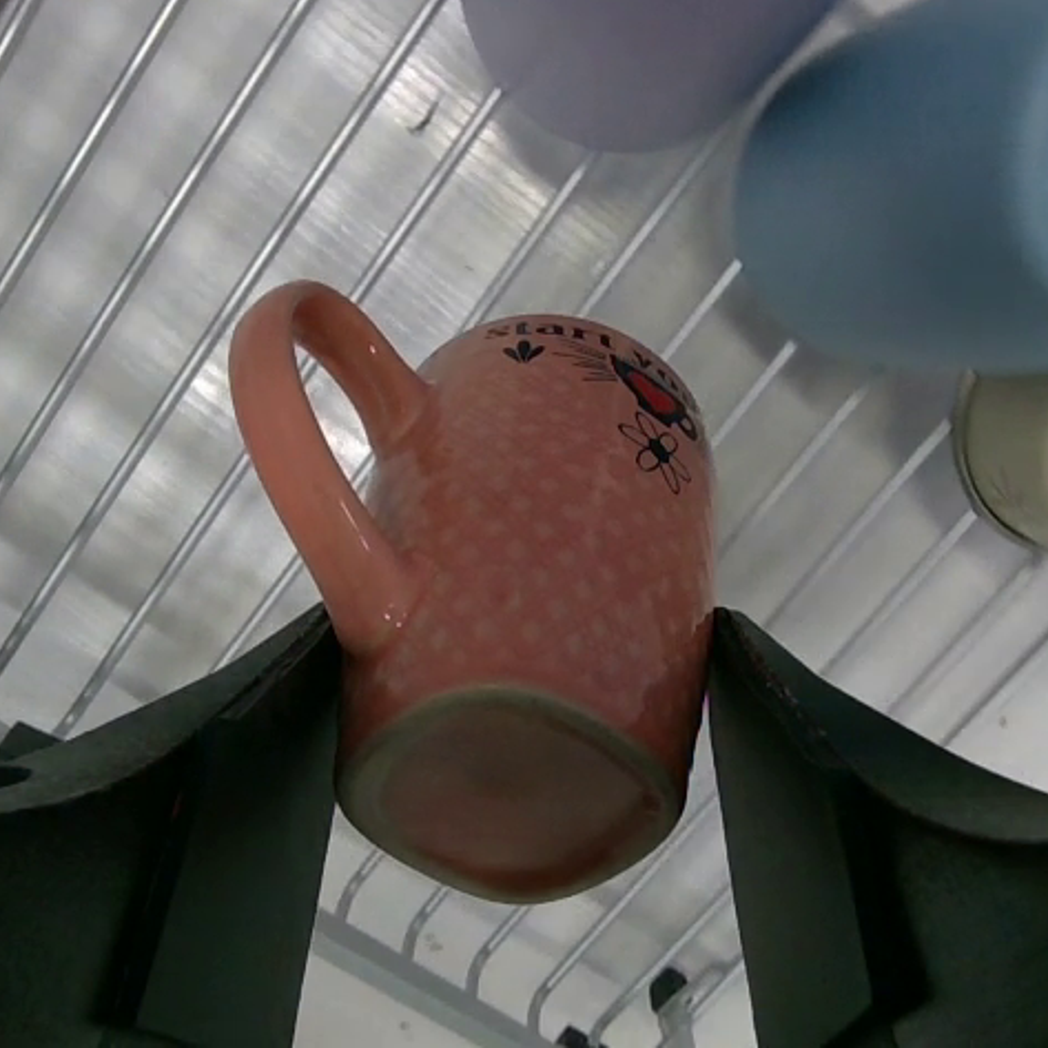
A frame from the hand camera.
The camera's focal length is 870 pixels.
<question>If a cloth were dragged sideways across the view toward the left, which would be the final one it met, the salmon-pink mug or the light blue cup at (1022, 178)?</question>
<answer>the salmon-pink mug</answer>
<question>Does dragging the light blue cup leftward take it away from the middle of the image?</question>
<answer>no</answer>
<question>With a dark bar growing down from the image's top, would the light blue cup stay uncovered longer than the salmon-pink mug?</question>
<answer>no</answer>
